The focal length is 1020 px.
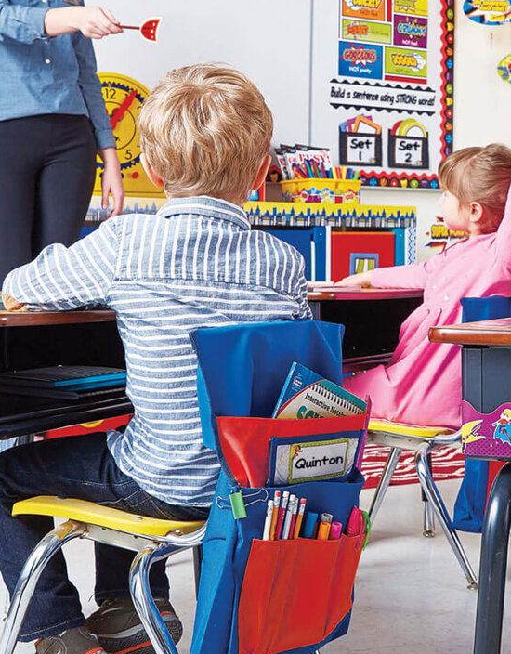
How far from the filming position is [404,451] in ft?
11.7

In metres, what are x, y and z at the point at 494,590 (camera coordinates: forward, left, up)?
(1.11, -0.26, -0.28)

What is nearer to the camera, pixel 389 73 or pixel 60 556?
pixel 60 556

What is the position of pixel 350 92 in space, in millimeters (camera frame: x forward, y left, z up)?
(4520, -428, 1053)

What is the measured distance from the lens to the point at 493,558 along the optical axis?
1107 mm

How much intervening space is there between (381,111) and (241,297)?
350 cm

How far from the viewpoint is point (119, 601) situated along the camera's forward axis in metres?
1.63

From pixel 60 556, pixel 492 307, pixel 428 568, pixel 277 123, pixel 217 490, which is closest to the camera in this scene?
pixel 217 490

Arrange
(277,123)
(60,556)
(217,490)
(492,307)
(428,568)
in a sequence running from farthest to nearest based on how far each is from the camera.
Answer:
1. (277,123)
2. (428,568)
3. (492,307)
4. (60,556)
5. (217,490)

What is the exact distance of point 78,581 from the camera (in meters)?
2.11

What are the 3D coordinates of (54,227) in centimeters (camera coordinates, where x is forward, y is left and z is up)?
(256, 51, 25)

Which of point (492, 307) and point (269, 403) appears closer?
point (269, 403)

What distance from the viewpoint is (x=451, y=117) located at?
4823 millimetres

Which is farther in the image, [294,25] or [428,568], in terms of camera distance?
[294,25]

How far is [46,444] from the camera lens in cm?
144

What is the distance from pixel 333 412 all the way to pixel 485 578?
277 mm

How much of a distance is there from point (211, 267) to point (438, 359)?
92 cm

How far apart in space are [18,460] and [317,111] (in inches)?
129

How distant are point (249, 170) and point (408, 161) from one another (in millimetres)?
3503

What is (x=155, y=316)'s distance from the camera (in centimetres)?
126

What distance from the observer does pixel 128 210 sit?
347cm

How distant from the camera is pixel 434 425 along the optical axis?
2036 millimetres

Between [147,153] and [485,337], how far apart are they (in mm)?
518
